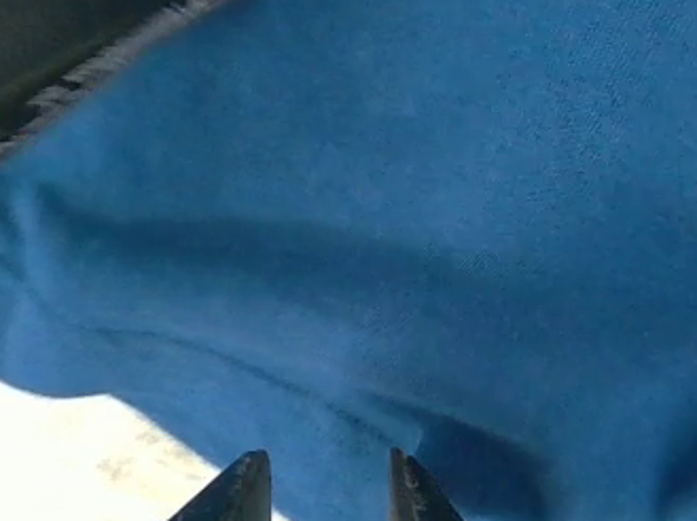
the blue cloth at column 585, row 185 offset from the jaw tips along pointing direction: 3 centimeters
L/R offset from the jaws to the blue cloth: right 4 centimeters
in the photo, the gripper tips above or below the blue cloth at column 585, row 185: below
